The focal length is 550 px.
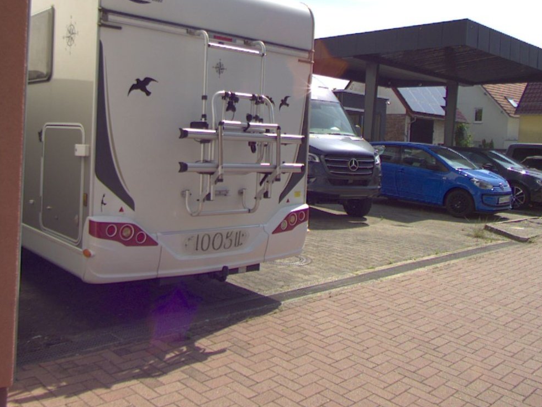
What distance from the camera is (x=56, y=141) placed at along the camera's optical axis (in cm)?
351

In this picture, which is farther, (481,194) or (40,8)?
(481,194)

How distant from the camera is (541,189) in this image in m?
13.7

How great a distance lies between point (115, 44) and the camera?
3.73 meters

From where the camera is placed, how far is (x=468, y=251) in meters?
8.09

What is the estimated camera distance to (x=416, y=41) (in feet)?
46.8

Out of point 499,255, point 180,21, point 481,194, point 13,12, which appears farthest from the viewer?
point 481,194

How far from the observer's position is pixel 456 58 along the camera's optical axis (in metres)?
17.9

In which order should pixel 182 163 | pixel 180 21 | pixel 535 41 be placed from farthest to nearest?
pixel 535 41 → pixel 180 21 → pixel 182 163

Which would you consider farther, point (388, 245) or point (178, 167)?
point (388, 245)

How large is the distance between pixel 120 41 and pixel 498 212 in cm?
1133

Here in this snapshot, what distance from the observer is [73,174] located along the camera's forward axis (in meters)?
3.65

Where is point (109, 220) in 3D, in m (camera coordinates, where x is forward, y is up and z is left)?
(3.84, -0.12, 1.16)

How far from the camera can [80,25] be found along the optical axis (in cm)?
353

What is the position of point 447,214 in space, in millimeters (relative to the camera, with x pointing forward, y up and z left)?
(11617, -195, -3486)

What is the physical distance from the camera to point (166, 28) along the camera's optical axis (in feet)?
13.1

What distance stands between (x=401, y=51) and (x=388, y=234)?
9.20 m

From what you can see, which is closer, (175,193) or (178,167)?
(178,167)

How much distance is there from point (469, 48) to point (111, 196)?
15.0 meters

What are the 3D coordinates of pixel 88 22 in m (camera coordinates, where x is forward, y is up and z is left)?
(3.58, 1.20, 1.26)

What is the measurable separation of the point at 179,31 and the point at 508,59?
55.0 ft

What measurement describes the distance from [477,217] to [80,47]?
32.9ft

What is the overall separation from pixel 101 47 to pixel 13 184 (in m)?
1.09
